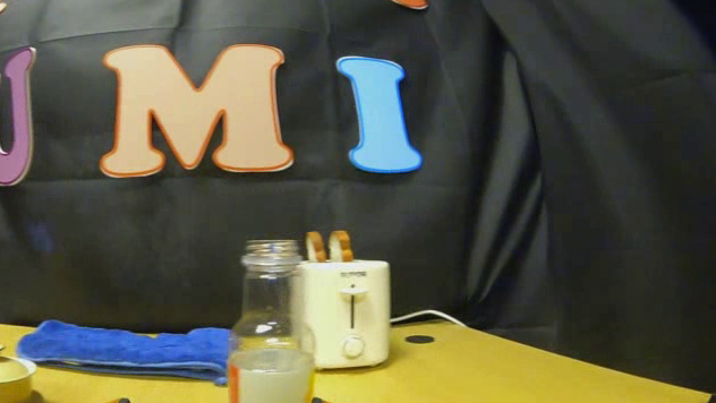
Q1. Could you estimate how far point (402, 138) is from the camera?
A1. ~77.0 cm

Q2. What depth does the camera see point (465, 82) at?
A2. ~86.0 cm

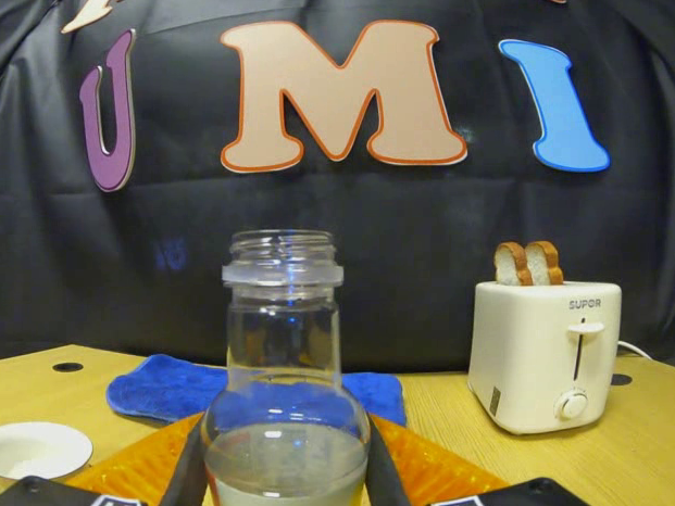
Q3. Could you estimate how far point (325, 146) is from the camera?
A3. ~48.3 cm

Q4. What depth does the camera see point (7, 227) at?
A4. ~43.0 cm

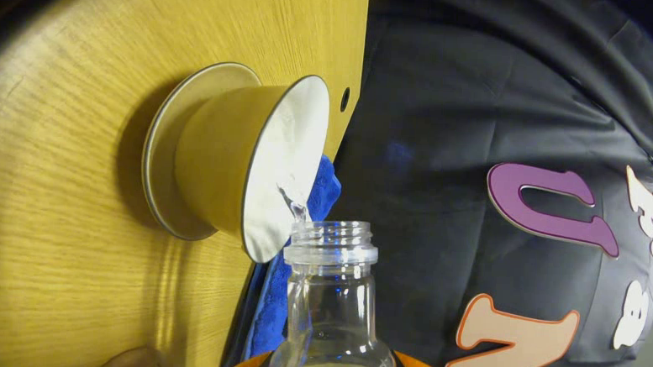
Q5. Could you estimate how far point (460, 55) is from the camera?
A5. ~49.7 cm

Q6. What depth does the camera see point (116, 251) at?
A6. ~10.1 cm

